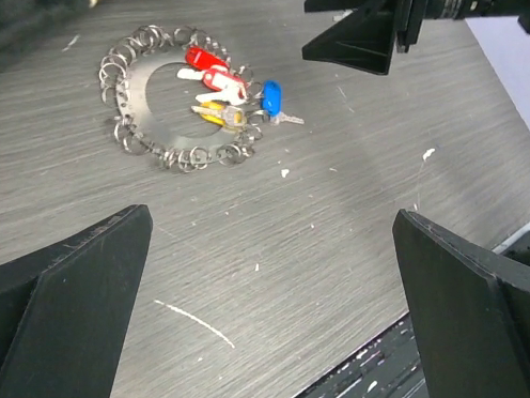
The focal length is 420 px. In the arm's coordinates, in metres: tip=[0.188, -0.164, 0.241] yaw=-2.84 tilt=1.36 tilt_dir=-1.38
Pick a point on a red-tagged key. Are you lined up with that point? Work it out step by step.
Red-tagged key: pixel (197, 58)
Where the gripper would land if lowered straight down: (140, 300)
Error right in the image ≈ 0.020 m
Error up in the image ≈ 0.245 m
Image right, in the arm's axes = (cos(yaw), sin(yaw)) = (cos(-2.84), sin(-2.84)) = (-0.955, -0.297)
Image up, in the arm's axes = (-sin(yaw), cos(yaw)) = (0.297, -0.955)
Move = error right × image right + error up × image up = 0.020 × (-0.955, -0.297) + 0.245 × (0.297, -0.955) = (0.054, -0.240) m
New position = tip + move = (0.188, -0.164) + (0.054, -0.240) = (0.242, -0.404) m
Distance to move = √(0.054² + (-0.240)²) = 0.246 m
Lined up (within 0.02 m)? 0.246 ≥ 0.02, so no
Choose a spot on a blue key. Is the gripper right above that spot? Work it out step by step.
Blue key: pixel (270, 104)
Where the gripper would land if lowered straight down: (140, 300)
Error right in the image ≈ 0.108 m
Error up in the image ≈ 0.216 m
Image right, in the arm's axes = (cos(yaw), sin(yaw)) = (cos(-2.84), sin(-2.84)) = (-0.955, -0.297)
Image up, in the arm's axes = (-sin(yaw), cos(yaw)) = (0.297, -0.955)
Move = error right × image right + error up × image up = 0.108 × (-0.955, -0.297) + 0.216 × (0.297, -0.955) = (-0.039, -0.238) m
New position = tip + move = (0.188, -0.164) + (-0.039, -0.238) = (0.149, -0.402) m
Distance to move = √((-0.039)² + (-0.238)²) = 0.241 m
Lined up (within 0.02 m)? 0.241 ≥ 0.02, so no
